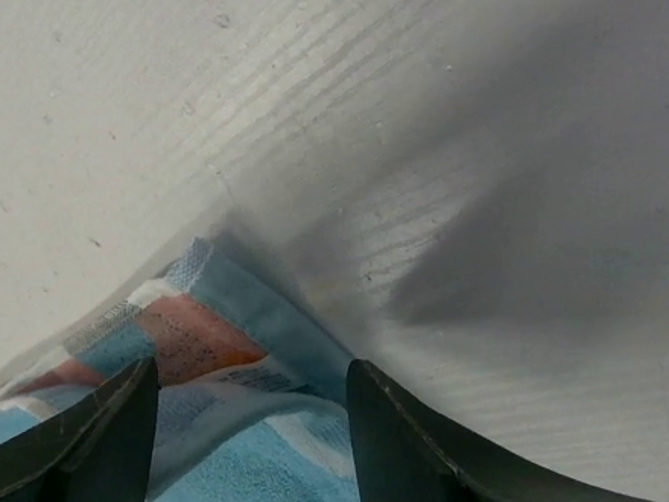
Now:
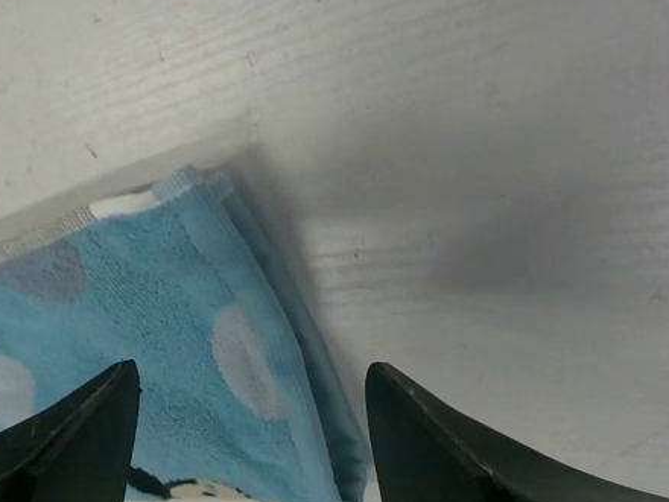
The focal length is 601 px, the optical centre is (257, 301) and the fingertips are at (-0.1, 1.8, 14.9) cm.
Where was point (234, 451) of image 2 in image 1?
out of view
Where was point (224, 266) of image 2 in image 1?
[254, 324]
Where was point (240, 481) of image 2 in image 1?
out of view
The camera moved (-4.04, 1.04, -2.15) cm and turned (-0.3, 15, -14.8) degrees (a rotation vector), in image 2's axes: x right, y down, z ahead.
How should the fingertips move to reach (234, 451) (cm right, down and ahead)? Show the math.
Same point in image 1: out of view, so can't triangulate
Depth ≈ 22.2 cm
Right of the camera = (x − centre x) × depth ÷ focal length = (234 − 257) × 22.2 ÷ 601 = -0.8 cm
Down from the camera = (y − centre y) × depth ÷ focal length = (451 − 301) × 22.2 ÷ 601 = 5.5 cm
From the fingertips = (right, down, depth) − fingertips = (-0.8, 5.5, 22.2) − (-0.1, 1.8, 14.9) = (-0.7, 3.7, 7.3) cm
Would the fingertips close on that exact spot? no
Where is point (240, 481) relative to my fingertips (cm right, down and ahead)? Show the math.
Same point in image 1: out of view, so can't triangulate
Depth ≈ 22.6 cm
Right of the camera = (x − centre x) × depth ÷ focal length = (240 − 257) × 22.6 ÷ 601 = -0.6 cm
Down from the camera = (y − centre y) × depth ÷ focal length = (481 − 301) × 22.6 ÷ 601 = 6.8 cm
From the fingertips = (right, down, depth) − fingertips = (-0.6, 6.8, 22.6) − (-0.1, 1.8, 14.9) = (-0.5, 5.0, 7.7) cm
Would the fingertips close on that exact spot? no
